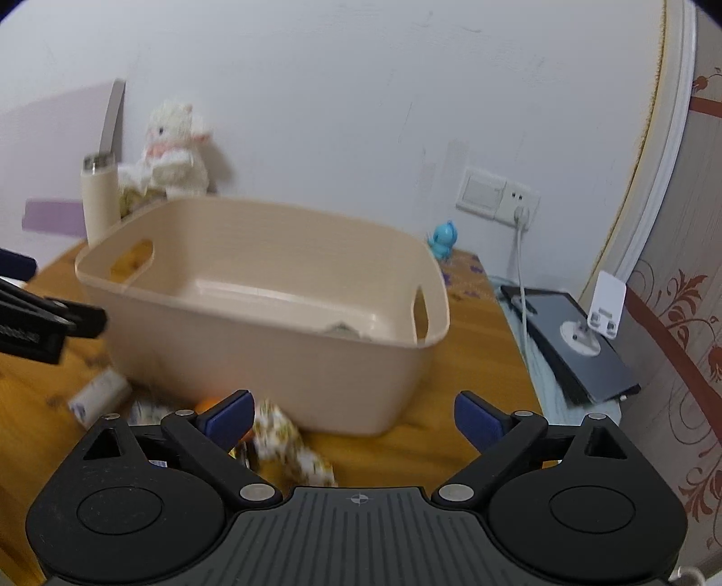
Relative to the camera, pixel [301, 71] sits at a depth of 498 mm.
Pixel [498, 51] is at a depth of 439 mm.
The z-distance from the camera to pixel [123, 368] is 234 mm.
